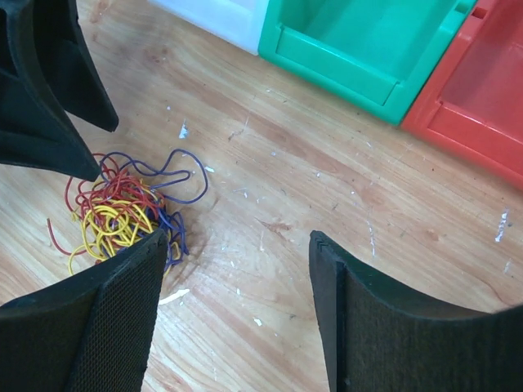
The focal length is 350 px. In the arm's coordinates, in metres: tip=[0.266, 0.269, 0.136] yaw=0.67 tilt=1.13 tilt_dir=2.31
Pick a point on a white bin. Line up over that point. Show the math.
White bin: at (230, 18)
Spot straight below the gripper: (270, 261)
Error right in the picture ≈ -0.024 m
Error up in the picture ≈ 0.184 m
Picture right, in the arm's axes = (cos(yaw), sin(yaw)) = (cos(0.67), sin(0.67)) = (0.784, 0.621)
Picture up, in the arm's axes = (-sin(yaw), cos(yaw)) = (-0.621, 0.784)
Move = error right × picture right + error up × picture up = -0.024 × (0.784, 0.621) + 0.184 × (-0.621, 0.784) = (-0.133, 0.129) m
Goal = tip + move = (0.266, 0.269) + (-0.133, 0.129) = (0.133, 0.398) m
Distance to move = √((-0.133)² + 0.129²) = 0.185 m
Lined up before the move (within 0.02 m)? 0.185 ≥ 0.02, so no
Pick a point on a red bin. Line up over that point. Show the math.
Red bin: at (507, 108)
Spot straight below the gripper: (270, 261)
Error right in the picture ≈ 0.180 m
Error up in the picture ≈ 0.110 m
Picture right, in the arm's axes = (cos(yaw), sin(yaw)) = (cos(0.67), sin(0.67)) = (0.784, 0.621)
Picture up, in the arm's axes = (-sin(yaw), cos(yaw)) = (-0.621, 0.784)
Move = error right × picture right + error up × picture up = 0.180 × (0.784, 0.621) + 0.110 × (-0.621, 0.784) = (0.073, 0.198) m
Goal = tip + move = (0.266, 0.269) + (0.073, 0.198) = (0.339, 0.467) m
Distance to move = √(0.073² + 0.198²) = 0.211 m
Lined up before the move (within 0.02 m)? 0.211 ≥ 0.02, so no
